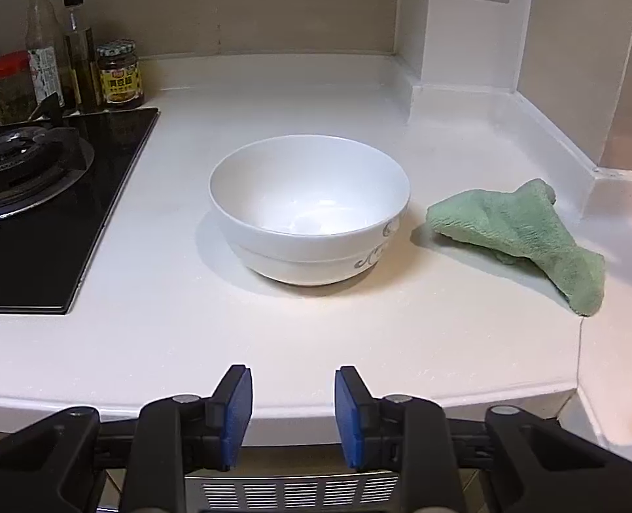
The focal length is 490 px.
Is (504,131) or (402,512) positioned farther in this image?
(504,131)

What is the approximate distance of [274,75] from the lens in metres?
0.741

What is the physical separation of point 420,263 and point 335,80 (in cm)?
44.4

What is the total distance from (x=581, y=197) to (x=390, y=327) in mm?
295

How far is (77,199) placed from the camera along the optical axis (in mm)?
474

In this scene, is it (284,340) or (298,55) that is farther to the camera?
(298,55)

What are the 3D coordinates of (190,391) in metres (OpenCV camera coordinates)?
(-0.083, 0.089, 0.311)

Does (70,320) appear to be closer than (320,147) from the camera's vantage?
Yes

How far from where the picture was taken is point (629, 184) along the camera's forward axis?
465 millimetres

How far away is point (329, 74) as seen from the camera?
2.458 feet

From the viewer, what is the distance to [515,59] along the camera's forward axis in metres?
0.621

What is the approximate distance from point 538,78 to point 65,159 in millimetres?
602

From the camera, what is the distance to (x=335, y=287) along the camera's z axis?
0.393 metres

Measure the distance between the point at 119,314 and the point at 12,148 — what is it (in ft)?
0.973

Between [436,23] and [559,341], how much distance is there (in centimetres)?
44.3

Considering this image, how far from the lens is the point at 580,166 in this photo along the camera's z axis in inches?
19.16

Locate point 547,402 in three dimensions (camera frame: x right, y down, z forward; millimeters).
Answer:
(169, 104, 319)

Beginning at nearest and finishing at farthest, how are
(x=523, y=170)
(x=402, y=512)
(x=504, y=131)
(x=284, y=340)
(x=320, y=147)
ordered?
(x=402, y=512)
(x=284, y=340)
(x=320, y=147)
(x=523, y=170)
(x=504, y=131)

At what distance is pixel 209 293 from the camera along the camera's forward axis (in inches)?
15.06

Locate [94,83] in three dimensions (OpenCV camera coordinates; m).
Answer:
(-0.324, -0.258, 0.644)

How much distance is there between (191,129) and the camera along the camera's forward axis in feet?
2.027

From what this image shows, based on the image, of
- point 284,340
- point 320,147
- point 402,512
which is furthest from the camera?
point 320,147

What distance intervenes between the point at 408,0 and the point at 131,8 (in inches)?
16.56
